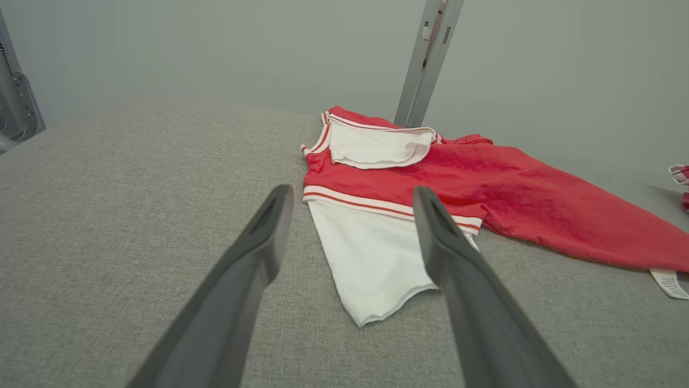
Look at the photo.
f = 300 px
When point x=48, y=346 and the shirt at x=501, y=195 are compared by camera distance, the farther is the shirt at x=501, y=195.
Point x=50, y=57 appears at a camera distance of 68 centimetres.
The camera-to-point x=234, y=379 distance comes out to 7 centimetres.
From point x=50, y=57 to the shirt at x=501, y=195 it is 101 centimetres.
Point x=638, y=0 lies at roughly 60 centimetres from the camera.
